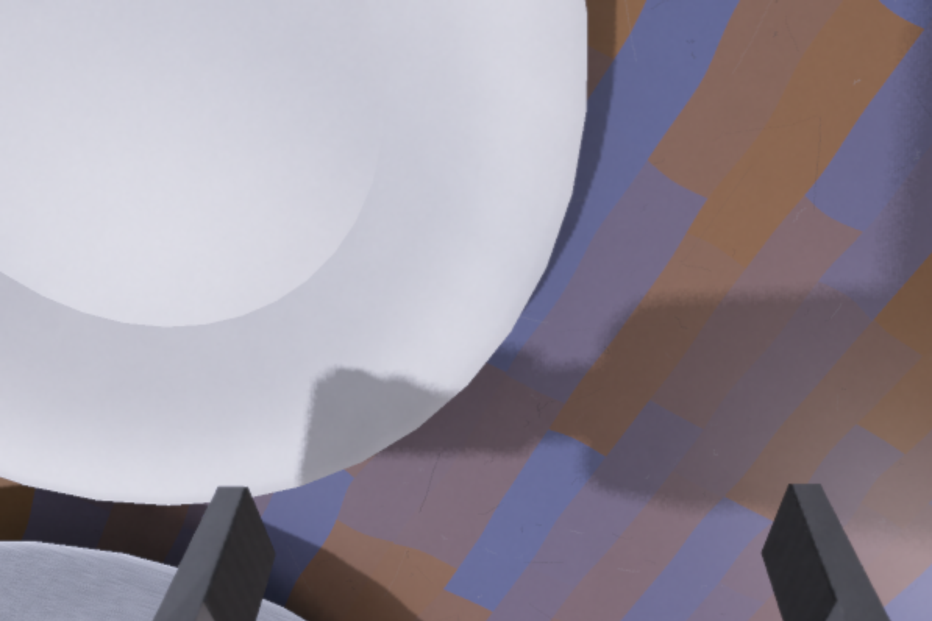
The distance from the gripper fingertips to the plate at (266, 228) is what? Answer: 8.2cm
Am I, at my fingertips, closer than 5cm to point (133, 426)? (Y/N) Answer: N
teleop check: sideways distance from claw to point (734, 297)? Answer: 5.2cm right
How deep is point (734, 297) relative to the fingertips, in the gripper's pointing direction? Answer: 5.8cm
